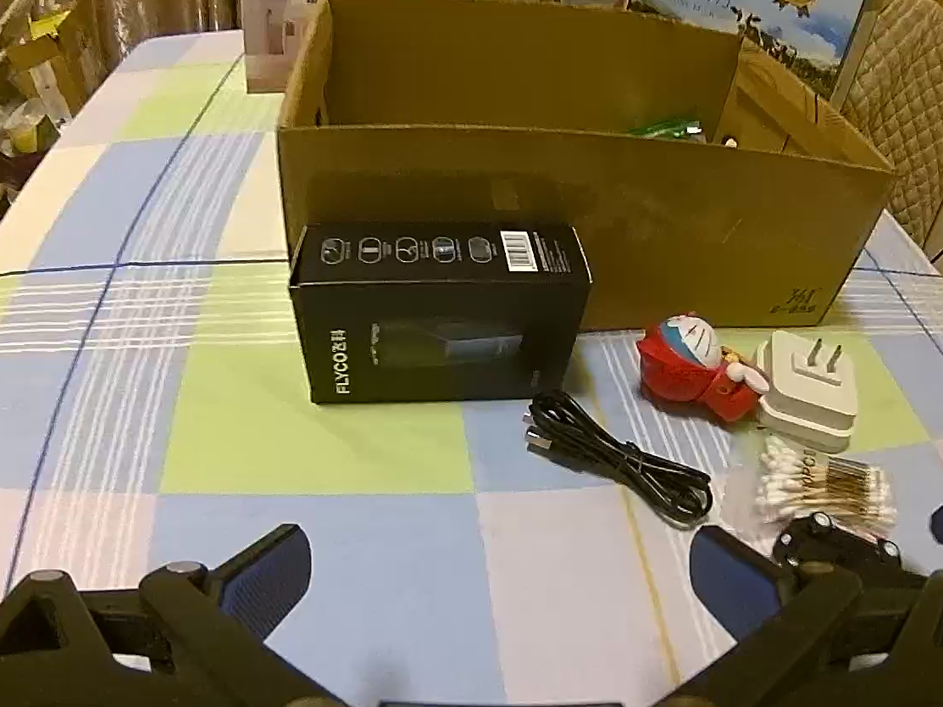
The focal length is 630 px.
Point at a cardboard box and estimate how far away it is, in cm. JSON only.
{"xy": [389, 130], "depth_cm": 24.5}
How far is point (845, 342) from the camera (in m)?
0.390
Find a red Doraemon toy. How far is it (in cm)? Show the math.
Pixel: (685, 364)
Edge pixels: (670, 401), (721, 346)
Size in pixels = sqrt((721 - 670)^2 + (401 - 346)^2) = 75 px
Physical size: about 3.8 cm
Distance = focal length * physical size / size in pixels = 630 * 3.8 / 75 = 31.9 cm
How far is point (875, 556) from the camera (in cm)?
23.7
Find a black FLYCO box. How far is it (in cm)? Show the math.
Pixel: (407, 310)
Edge pixels: (295, 314), (583, 306)
Size in pixels = sqrt((583 - 295)^2 + (314 - 306)^2) = 288 px
Physical size: about 12.6 cm
Distance = focal length * physical size / size in pixels = 630 * 12.6 / 288 = 27.6 cm
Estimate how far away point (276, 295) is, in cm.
35.2
